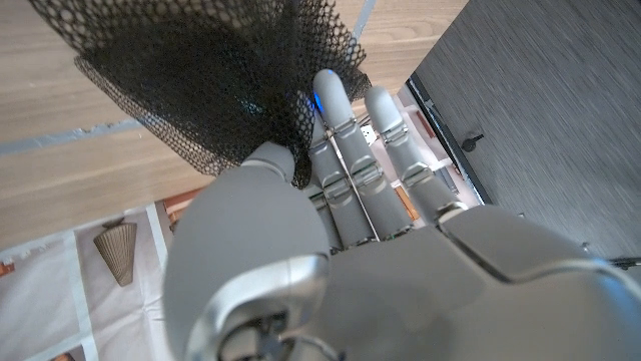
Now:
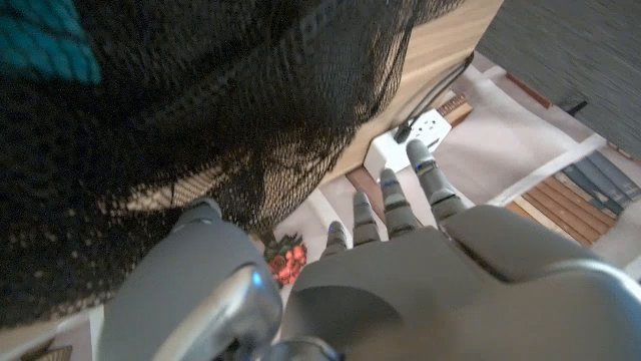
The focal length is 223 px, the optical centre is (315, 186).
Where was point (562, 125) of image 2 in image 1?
[434, 150]
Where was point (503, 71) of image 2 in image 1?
[416, 109]
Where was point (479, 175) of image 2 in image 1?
[387, 168]
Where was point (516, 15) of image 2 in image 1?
[456, 56]
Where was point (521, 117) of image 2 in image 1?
[416, 140]
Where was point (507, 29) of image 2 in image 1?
[449, 65]
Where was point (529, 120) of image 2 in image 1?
[420, 143]
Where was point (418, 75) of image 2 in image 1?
[360, 108]
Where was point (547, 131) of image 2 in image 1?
[426, 151]
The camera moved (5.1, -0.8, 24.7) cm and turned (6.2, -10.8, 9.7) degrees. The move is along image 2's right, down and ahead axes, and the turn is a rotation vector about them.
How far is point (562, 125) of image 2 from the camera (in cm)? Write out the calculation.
Match in image 1: (434, 150)
Lens distortion: small
Without the rotation = (434, 150) rotated by (-6.2, 10.8, -9.7) degrees = (485, 146)
Disparity in x = 485 - 562 = -77 px
Pixels from centre = 485 - 315 = 170 px
Depth = (focal length × move right - pixels from centre × move ahead) / disparity = (223 × 5.1 - 170 × 24.7) / (-77) = (1137.3 - 4199) / (-77) = -3061.7 / (-77) = 39.8 cm
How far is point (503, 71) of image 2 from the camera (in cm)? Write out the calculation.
Match in image 1: (416, 109)
Lens distortion: small, but non-square pixels can throw off triangulation
Depth by eye ≈ 46.8 cm
